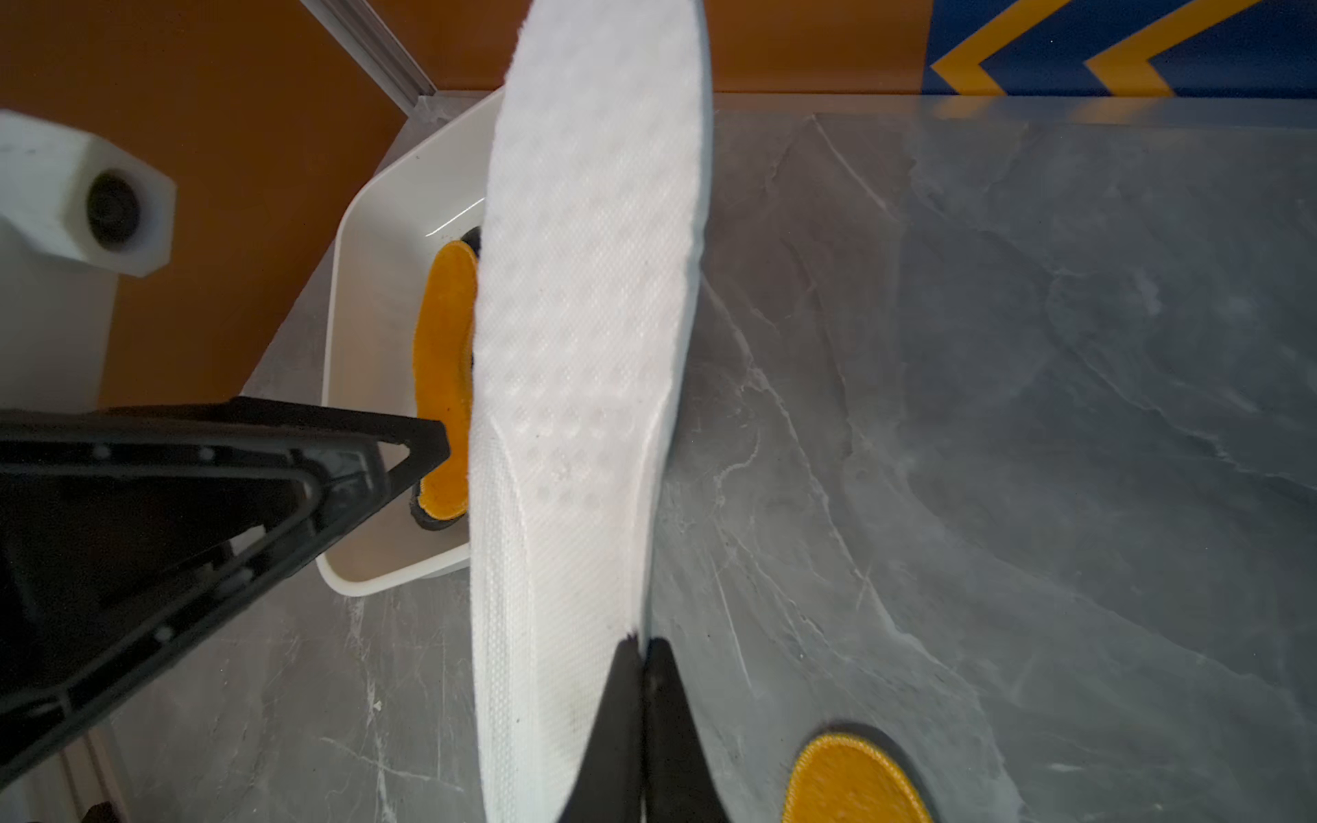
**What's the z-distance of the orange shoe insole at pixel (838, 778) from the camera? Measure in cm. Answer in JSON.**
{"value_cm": 21.5}

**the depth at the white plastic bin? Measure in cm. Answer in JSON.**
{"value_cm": 44.7}

